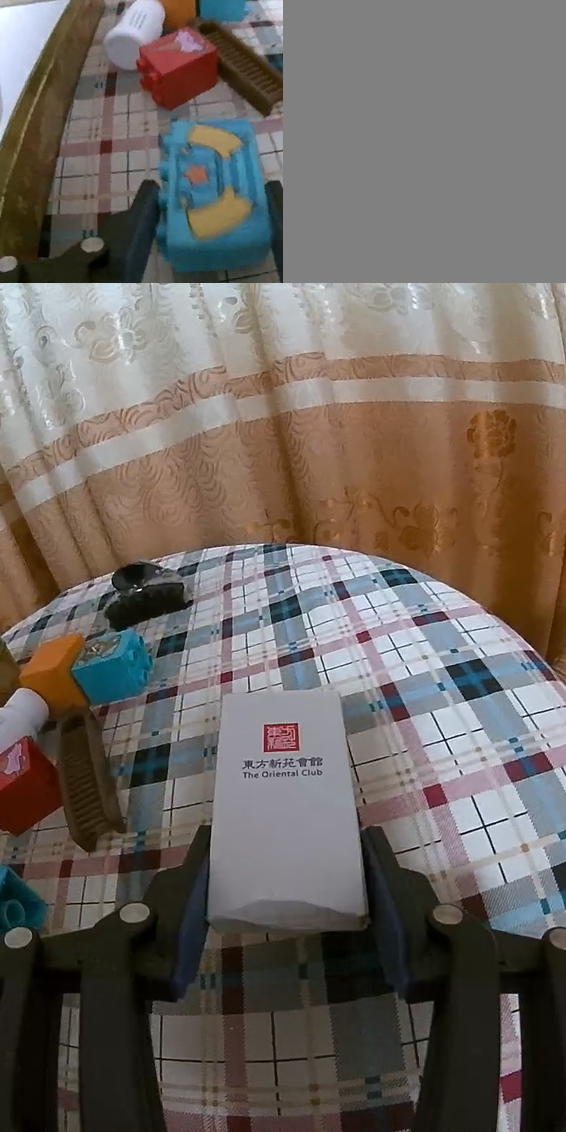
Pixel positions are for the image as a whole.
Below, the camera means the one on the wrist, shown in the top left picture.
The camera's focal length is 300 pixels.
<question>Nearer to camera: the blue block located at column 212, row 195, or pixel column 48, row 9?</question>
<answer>The blue block located at column 212, row 195, I think.</answer>
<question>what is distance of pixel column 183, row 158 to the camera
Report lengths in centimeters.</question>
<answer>Roughly 12.3 centimeters.</answer>
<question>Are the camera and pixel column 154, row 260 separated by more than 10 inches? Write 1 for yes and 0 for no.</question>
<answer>0</answer>
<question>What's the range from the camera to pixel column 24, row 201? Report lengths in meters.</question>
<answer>I'd estimate 0.133 meters.</answer>
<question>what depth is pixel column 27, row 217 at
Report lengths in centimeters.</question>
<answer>Pixel column 27, row 217 sits about 13.6 centimeters away.</answer>
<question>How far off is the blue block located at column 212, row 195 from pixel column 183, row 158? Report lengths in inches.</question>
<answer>Approximately 0.8 inches.</answer>
